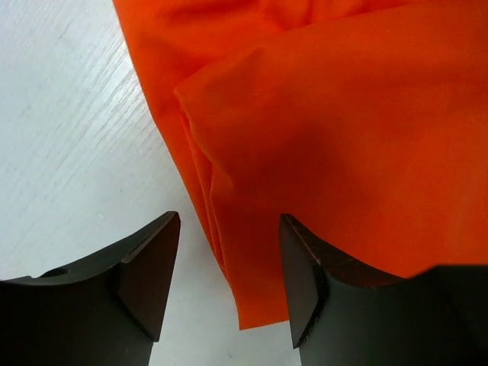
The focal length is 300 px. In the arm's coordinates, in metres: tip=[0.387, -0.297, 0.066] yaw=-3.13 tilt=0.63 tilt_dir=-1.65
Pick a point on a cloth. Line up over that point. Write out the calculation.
Cloth: pixel (334, 113)
Going straight down, the gripper lands at: (226, 206)
Offset right in the picture ≈ 0.058 m
Offset up in the picture ≈ 0.051 m
Picture right, in the arm's axes = (cos(yaw), sin(yaw)) = (cos(-3.13), sin(-3.13)) = (-1.000, -0.012)
Picture up, in the arm's axes = (-sin(yaw), cos(yaw)) = (0.012, -1.000)
Move = offset right × picture right + offset up × picture up = 0.058 × (-1.000, -0.012) + 0.051 × (0.012, -1.000) = (-0.057, -0.052) m
Goal = tip + move = (0.387, -0.297) + (-0.057, -0.052) = (0.330, -0.349) m
Length of the move = √((-0.057)² + (-0.052)²) = 0.077 m
Lined up before the move (within 0.02 m)? 0.077 ≥ 0.02, so no
